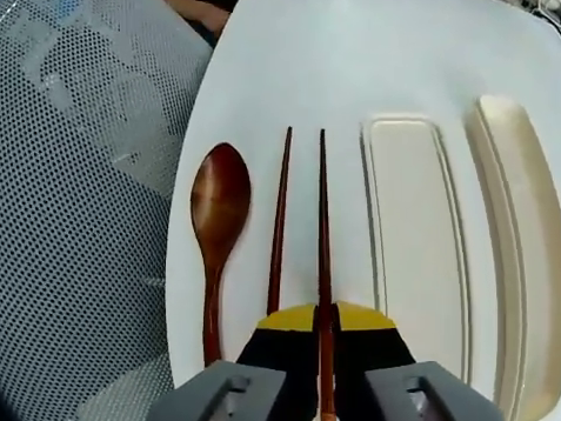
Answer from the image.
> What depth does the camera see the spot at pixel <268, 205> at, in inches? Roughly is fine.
6 inches
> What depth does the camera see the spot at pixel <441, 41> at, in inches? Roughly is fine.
7 inches
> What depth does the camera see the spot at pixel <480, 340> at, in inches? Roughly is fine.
4 inches
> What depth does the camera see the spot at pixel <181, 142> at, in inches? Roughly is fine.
8 inches
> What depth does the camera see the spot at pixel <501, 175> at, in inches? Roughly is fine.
5 inches
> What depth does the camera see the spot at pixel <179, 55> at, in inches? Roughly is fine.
7 inches
